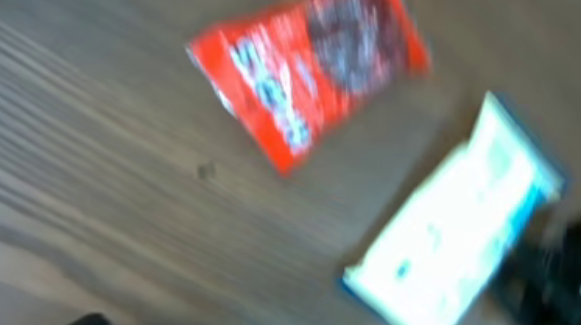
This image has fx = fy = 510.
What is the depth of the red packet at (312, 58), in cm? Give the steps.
Physical size ≈ 15.4 cm
Edge pixels: (232, 112), (399, 1)
Apparent size = √((399 − 232)² + (112 − 1)²) = 201 px
Depth = focal length × physical size ÷ apparent size = 510 × 15.4 ÷ 201 = 39.1 cm
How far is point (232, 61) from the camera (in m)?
0.362
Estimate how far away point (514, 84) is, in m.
0.500
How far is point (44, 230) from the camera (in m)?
0.337
